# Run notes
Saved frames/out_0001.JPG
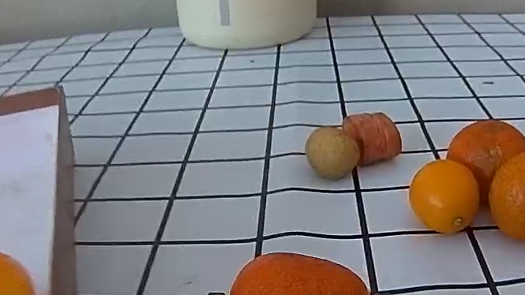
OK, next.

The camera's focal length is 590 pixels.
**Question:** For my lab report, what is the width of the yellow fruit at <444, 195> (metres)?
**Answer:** About 0.032 m across.

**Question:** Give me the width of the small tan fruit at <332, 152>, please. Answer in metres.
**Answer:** About 0.028 m.

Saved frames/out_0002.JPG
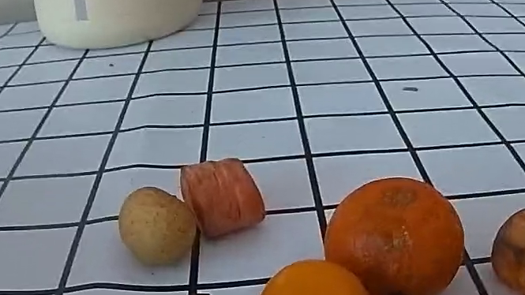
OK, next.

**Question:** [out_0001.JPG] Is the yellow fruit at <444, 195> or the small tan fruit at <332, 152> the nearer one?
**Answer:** The yellow fruit is closest.

